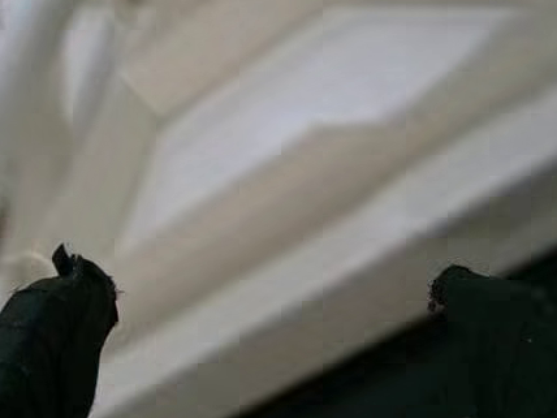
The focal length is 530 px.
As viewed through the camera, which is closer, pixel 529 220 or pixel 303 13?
pixel 529 220

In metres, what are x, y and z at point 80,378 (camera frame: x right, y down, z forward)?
(-0.031, 0.027, 0.081)

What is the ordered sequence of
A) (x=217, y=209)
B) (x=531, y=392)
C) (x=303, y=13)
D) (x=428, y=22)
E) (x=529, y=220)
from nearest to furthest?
(x=531, y=392) → (x=529, y=220) → (x=217, y=209) → (x=428, y=22) → (x=303, y=13)

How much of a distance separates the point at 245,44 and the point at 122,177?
0.089 m

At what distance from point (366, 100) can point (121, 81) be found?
0.128 meters

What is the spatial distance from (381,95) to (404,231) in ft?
0.292

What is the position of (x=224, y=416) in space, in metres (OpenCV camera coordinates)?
(-0.017, 0.063, 0.160)

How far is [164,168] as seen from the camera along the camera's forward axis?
9.95 inches

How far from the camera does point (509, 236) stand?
0.131 metres

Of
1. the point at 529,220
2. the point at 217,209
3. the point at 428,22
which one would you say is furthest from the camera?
the point at 428,22

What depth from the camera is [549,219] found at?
0.130m

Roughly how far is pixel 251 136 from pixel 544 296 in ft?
0.550

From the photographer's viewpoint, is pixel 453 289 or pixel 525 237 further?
pixel 525 237

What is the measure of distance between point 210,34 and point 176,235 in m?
0.129

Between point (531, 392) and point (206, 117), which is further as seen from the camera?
point (206, 117)

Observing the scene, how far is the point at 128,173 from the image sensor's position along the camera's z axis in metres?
0.252

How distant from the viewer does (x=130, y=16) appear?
34.0 centimetres

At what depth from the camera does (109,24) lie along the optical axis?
339mm

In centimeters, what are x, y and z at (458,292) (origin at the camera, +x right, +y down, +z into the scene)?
(3.2, 1.5, 9.7)

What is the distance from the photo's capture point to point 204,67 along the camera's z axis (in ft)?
0.878

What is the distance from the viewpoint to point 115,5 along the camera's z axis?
1.154ft

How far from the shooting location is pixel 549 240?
0.135m
